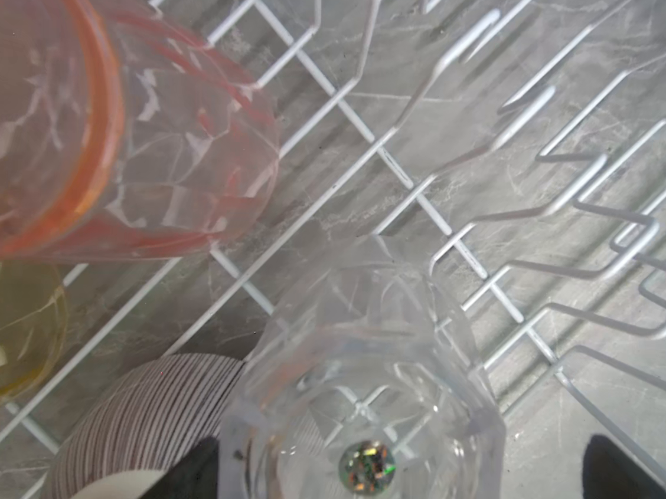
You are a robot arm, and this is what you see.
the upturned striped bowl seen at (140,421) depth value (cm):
15.9
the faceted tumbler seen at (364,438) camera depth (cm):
9.4
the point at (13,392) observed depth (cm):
18.6
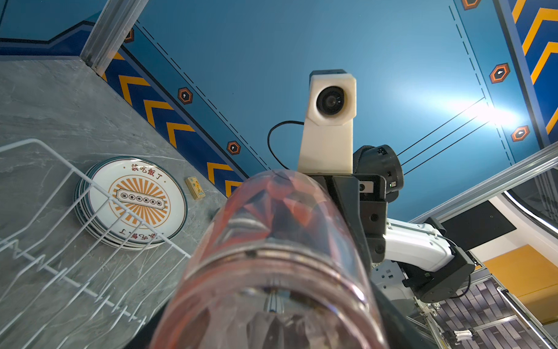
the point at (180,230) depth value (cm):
46.5
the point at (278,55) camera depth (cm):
54.3
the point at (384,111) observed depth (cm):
59.0
